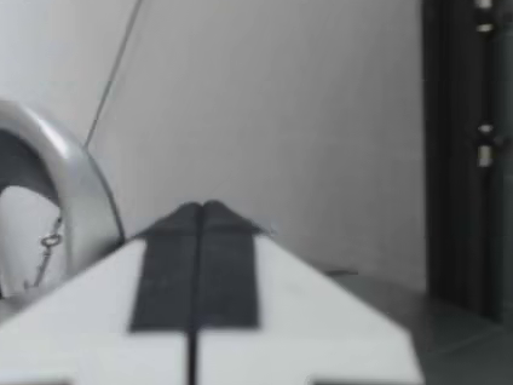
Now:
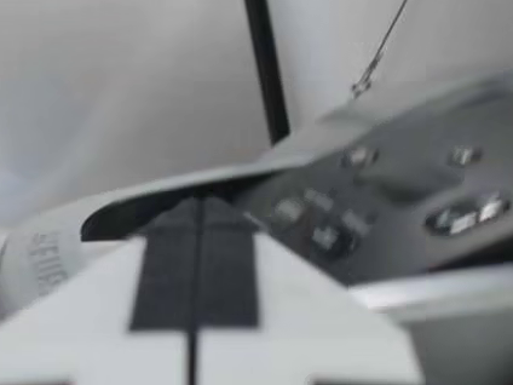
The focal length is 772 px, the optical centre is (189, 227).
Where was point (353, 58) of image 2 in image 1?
[47, 215]
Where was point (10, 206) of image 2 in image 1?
out of view
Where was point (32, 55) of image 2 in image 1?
out of view
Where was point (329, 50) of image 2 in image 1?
[25, 204]
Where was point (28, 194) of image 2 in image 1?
out of view
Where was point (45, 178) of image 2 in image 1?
out of view
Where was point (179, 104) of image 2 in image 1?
out of view
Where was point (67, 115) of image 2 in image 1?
out of view
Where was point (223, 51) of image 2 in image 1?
out of view
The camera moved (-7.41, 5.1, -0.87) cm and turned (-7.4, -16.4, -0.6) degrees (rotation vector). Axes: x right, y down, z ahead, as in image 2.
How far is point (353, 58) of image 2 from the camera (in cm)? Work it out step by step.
Match in image 1: (47, 215)
Lens distortion: small
Without the rotation = (47, 215) rotated by (7.4, 16.4, 0.6) degrees = (270, 114)
Shift in x = 270 - 353 = -83 px
Pixels from centre = 270 - 189 = 81 px
Depth = (focal length * move right - pixels from centre * move ahead) / shift = (772 * (-7.41) - 81 * (-0.87)) / (-83) = (-5720.52 - (-70.47)) / (-83) = -5650.05 / (-83) = 68.1 cm
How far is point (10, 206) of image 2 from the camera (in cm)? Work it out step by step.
Match in image 1: out of view, so can't triangulate
Depth: about 92.9 cm
